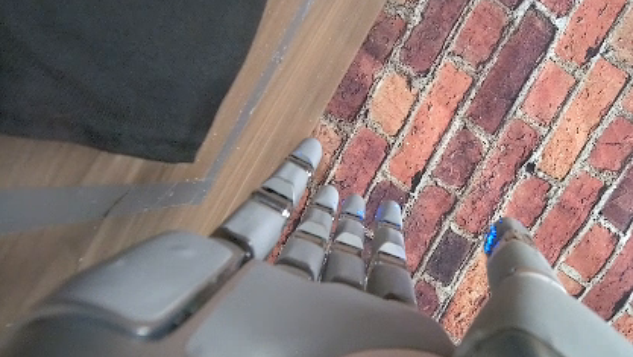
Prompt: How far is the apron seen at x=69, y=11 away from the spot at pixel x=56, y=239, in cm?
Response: 11.0 centimeters

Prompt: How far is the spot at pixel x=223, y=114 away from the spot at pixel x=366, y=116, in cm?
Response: 32.3 centimeters

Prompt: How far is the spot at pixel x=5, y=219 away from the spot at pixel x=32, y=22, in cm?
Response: 8.2 centimeters

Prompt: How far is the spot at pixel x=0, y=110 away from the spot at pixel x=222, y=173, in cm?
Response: 20.7 centimeters

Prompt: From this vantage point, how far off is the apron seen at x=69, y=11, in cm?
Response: 10.3 centimeters

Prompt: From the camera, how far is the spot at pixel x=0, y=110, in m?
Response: 0.096 meters

